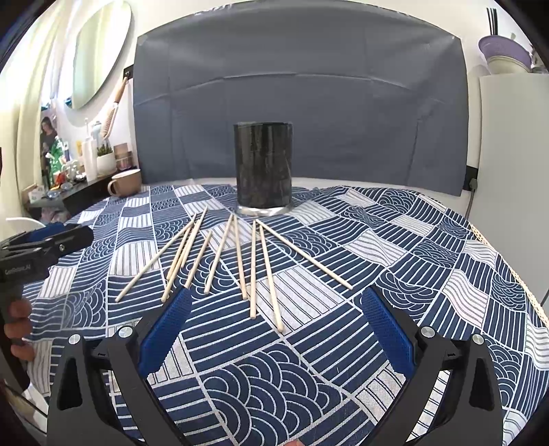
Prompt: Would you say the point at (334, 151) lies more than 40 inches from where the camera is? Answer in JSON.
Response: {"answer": false}

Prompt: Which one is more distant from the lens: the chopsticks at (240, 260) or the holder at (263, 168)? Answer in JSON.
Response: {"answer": "holder"}

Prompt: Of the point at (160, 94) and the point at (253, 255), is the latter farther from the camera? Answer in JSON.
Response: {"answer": false}

